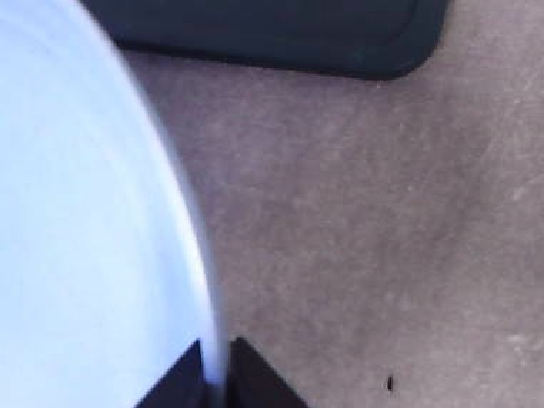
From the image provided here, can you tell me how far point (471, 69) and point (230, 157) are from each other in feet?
0.347

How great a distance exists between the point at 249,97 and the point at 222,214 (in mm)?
54

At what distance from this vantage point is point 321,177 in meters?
0.274

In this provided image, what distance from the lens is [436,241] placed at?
26.0 centimetres

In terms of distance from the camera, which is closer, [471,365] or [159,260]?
[159,260]

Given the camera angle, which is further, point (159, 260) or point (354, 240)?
point (354, 240)

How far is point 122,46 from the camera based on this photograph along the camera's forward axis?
304 mm

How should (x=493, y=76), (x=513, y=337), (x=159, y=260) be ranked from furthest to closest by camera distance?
(x=493, y=76)
(x=513, y=337)
(x=159, y=260)

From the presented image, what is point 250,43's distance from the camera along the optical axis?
0.287 metres

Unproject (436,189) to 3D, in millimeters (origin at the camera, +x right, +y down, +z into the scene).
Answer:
(65, -6, 264)

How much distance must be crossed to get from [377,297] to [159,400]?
17.6 centimetres

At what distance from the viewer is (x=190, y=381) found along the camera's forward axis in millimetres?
100

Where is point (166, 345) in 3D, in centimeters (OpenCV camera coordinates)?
(-2.2, 2.9, 13.0)

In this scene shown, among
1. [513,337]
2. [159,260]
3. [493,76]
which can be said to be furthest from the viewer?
[493,76]

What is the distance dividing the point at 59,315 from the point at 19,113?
0.154ft

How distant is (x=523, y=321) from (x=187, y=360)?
6.96 inches

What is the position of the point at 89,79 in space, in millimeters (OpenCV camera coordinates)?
(-38, -26, 130)

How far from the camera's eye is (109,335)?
138 mm

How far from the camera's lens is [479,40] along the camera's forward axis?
0.896ft

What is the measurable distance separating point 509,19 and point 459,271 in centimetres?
10.6

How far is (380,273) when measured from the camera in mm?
261

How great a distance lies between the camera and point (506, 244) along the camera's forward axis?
255 mm

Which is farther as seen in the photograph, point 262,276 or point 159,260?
point 262,276
